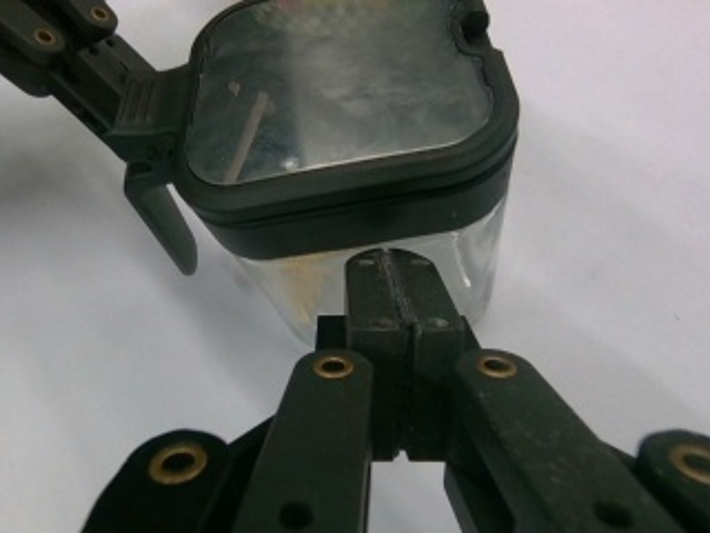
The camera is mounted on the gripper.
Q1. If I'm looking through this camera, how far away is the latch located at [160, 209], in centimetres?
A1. 15.7

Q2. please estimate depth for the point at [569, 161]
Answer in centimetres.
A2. 19.0

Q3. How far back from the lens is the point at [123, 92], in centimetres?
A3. 13.5

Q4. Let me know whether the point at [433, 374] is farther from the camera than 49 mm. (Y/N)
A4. Y

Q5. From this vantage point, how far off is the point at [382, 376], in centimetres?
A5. 7.7

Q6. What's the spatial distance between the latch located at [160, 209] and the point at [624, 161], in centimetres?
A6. 17.1

